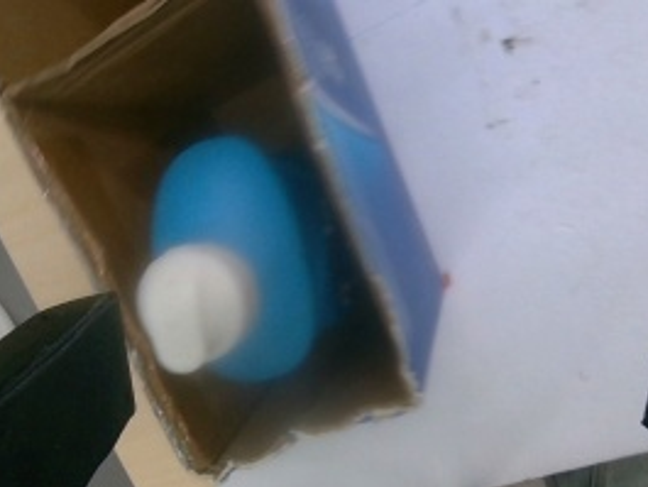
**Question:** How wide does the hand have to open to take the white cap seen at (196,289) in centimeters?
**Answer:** Close to 3.2 cm.

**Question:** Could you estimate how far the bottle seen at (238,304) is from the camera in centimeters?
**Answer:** I'd say 14.8 cm.

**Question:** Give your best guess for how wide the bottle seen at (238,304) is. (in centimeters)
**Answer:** Approximately 6.1 cm.

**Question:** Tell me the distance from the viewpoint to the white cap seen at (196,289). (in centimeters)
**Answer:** 14.3 cm, roughly.

